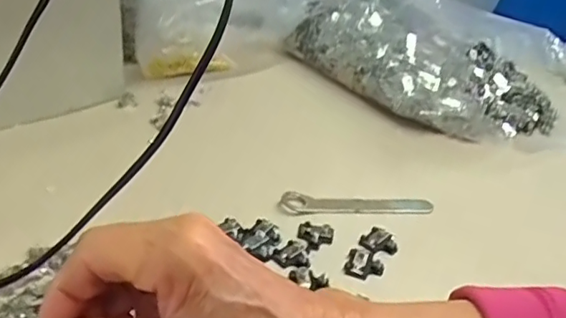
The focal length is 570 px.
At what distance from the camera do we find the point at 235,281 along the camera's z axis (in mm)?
216

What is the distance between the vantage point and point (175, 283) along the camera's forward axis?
0.212m

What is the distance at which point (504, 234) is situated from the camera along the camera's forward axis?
0.598m

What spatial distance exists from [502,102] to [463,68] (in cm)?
5.8

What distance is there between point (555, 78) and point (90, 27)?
475 millimetres

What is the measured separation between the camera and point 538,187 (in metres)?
0.555

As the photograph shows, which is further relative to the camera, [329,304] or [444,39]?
[444,39]

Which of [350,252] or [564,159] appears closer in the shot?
[350,252]

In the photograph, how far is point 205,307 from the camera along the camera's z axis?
21.2 cm

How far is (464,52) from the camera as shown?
2.011ft

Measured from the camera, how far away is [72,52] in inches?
20.13

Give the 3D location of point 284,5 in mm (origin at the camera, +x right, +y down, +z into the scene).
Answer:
(1, -167, 623)

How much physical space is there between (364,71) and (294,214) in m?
0.211

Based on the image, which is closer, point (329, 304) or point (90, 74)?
point (329, 304)

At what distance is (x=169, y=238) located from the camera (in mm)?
214

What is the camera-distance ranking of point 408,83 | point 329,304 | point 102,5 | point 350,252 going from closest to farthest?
point 329,304, point 350,252, point 102,5, point 408,83

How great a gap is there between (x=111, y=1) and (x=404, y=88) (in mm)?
281

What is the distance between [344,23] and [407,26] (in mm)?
72

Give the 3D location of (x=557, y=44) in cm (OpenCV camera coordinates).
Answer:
(24.8, -10.4, 51.6)

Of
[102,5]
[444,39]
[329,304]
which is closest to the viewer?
[329,304]

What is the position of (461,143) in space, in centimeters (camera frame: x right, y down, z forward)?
(16.3, -1.4, 52.4)

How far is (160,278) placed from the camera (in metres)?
0.211

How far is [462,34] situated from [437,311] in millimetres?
386
